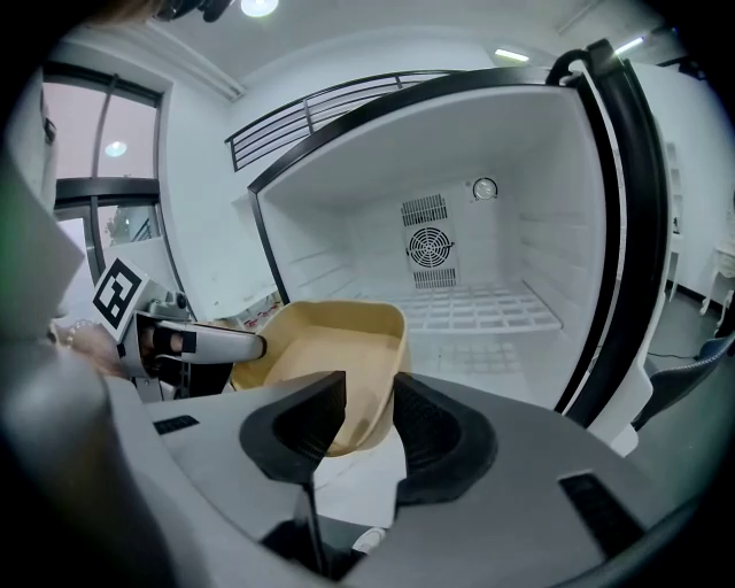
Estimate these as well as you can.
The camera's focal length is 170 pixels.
Prompt: Answer this for the image: the point at column 239, row 247 closer to the camera than the point at column 430, row 192?
Response: No

Prompt: Compare the point at column 311, row 249 with the point at column 503, row 326: which one is closer to the camera?
Response: The point at column 503, row 326

Prompt: Find out if the point at column 314, row 246 is farther than 10 cm from the camera
Response: Yes

Prompt: How far are the point at column 311, row 249 and the point at column 239, row 247 from each other?
Response: 322.6 cm

Prompt: Can you measure the point at column 314, row 246 to the point at column 503, row 326?
Response: 31.6 cm

Prompt: how about the point at column 412, row 130, is it farther than 6 cm from the camera
Response: Yes

Prompt: how far the point at column 430, row 192 from the point at column 412, row 130
Response: 18.6 cm

